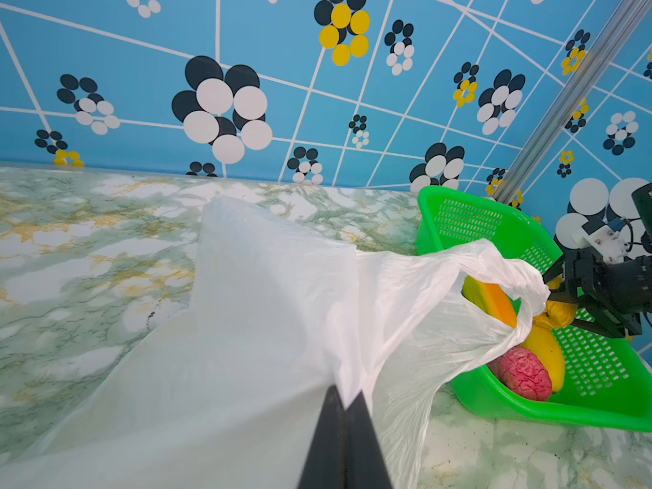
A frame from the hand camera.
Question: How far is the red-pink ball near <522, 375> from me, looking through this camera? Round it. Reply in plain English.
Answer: Judging by eye, the red-pink ball near <522, 375> is 39 cm from the camera.

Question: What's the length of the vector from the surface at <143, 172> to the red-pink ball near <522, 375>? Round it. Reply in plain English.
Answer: In the real scene, the surface at <143, 172> and the red-pink ball near <522, 375> are separated by 62 cm, point to point.

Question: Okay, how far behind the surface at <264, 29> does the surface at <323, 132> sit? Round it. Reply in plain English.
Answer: The surface at <323, 132> sits deeper in the scene than the surface at <264, 29>, by 14 cm.

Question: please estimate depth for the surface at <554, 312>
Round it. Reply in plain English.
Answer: Judging by eye, the surface at <554, 312> is 42 cm from the camera.

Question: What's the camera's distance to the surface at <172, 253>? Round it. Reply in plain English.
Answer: Measured from the camera, the surface at <172, 253> is 45 cm away.

